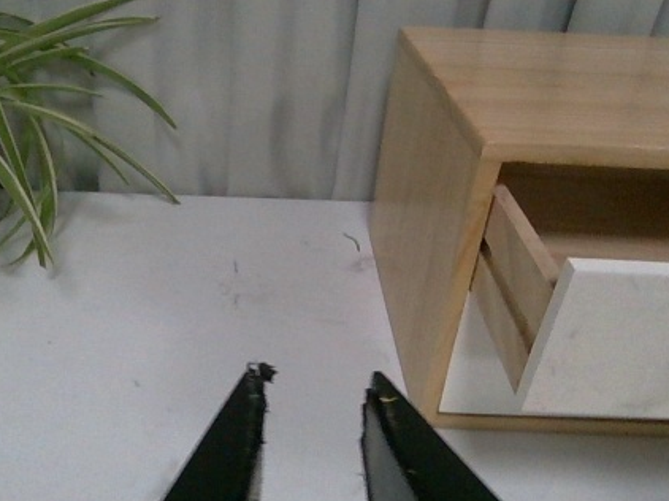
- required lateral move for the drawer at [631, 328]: Right.
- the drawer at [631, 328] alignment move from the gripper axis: Right by 14.6 centimetres, down by 9.0 centimetres.
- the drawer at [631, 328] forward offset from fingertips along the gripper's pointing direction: 12.3 centimetres.
